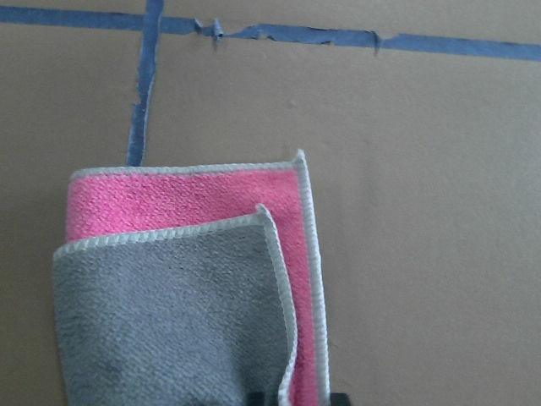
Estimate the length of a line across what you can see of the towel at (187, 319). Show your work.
Actual size ~ 10.6 cm
Endpoints: (58, 341), (291, 302)
Apparent size = sqrt((291 - 58)**2 + (341 - 302)**2) = 236 px
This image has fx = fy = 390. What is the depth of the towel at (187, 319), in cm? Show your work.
Distance = focal length * actual size / apparent size = 390 * 10.6 / 236 = 17.5 cm
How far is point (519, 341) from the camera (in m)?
0.201
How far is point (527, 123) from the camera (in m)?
0.219
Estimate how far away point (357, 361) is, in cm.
19.7
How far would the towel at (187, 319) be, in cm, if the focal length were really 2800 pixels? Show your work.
Distance = focal length * actual size / apparent size = 2800 * 10.6 / 236 = 125.8 cm
